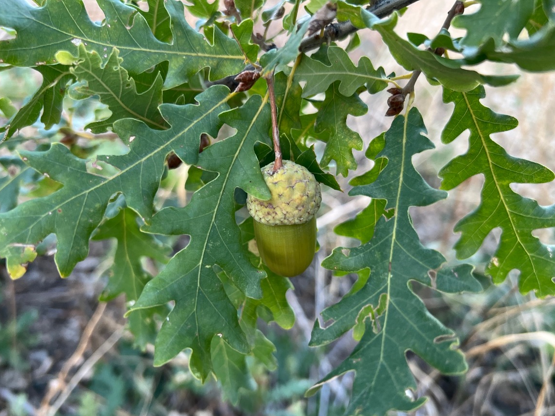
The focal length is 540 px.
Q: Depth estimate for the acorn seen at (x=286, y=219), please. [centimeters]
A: 14.3
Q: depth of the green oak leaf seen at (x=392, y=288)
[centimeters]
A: 14.5
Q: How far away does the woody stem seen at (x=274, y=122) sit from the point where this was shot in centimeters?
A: 13.7
